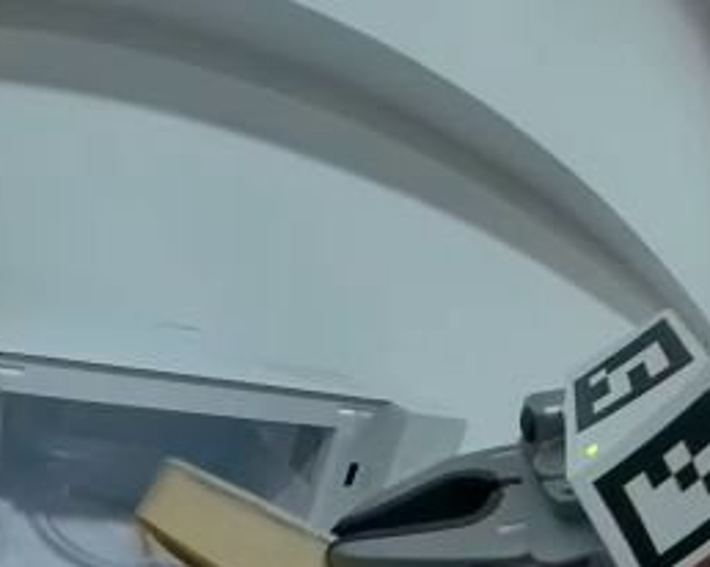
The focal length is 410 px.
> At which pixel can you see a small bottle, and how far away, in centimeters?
I can't tell, because I don't see any small bottle.
> How much distance separates the camera from the spot at (141, 403), in centimeters? No need to be exact.
The camera sees the spot at (141, 403) at a depth of 26 centimeters.
> I need to know: is the container near (238, 527) over 10 centimeters from the camera?
yes
